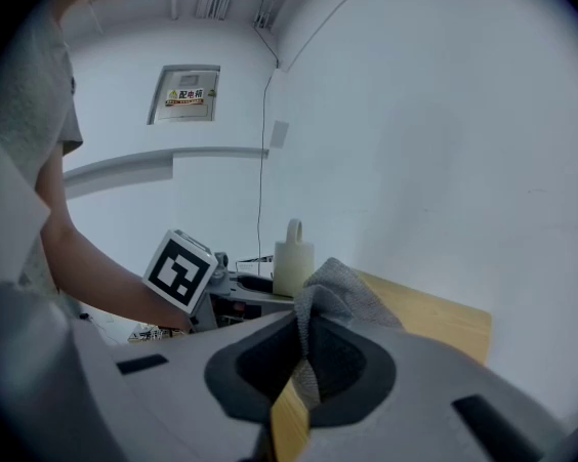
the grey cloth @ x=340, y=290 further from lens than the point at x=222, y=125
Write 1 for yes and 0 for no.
0
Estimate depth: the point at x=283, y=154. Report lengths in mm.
1085 mm
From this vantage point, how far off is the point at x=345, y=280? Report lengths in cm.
10.1 cm
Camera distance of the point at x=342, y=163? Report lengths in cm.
59.4 cm
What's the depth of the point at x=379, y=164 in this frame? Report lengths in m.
0.441 m
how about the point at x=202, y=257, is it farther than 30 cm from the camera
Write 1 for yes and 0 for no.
0
